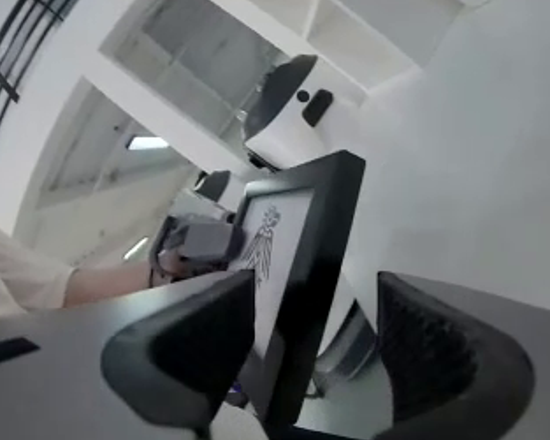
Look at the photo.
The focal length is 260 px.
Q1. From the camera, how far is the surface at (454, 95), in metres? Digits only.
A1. 0.26

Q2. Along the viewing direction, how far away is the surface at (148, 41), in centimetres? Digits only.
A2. 205

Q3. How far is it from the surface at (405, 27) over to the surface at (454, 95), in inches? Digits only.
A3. 9

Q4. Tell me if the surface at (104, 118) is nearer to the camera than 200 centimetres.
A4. nope

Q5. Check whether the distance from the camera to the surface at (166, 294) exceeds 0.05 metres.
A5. yep

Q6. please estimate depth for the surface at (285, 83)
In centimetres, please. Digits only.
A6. 97

